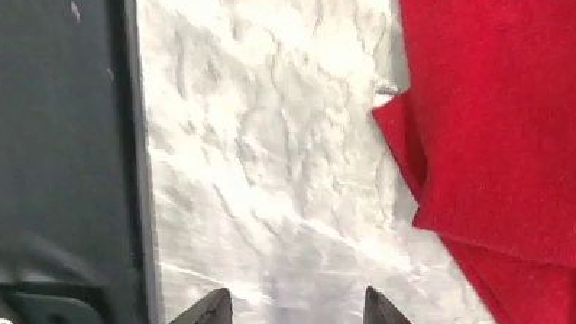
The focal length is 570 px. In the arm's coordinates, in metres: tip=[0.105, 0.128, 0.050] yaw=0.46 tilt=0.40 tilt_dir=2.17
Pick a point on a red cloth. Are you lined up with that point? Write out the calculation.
Red cloth: pixel (575, 133)
Where the gripper would land: (308, 229)
Error right in the image ≈ 0.073 m
Error up in the image ≈ 0.039 m
Image right, in the arm's axes = (cos(yaw), sin(yaw)) = (cos(0.46), sin(0.46)) = (0.896, 0.444)
Image up, in the arm's axes = (-sin(yaw), cos(yaw)) = (-0.444, 0.896)
Move = error right × image right + error up × image up = 0.073 × (0.896, 0.444) + 0.039 × (-0.444, 0.896) = (0.048, 0.067) m
New position = tip + move = (0.105, 0.128) + (0.048, 0.067) = (0.153, 0.195) m
Distance to move = √(0.048² + 0.067²) = 0.082 m
Lined up (within 0.02 m)? 0.082 ≥ 0.02, so no
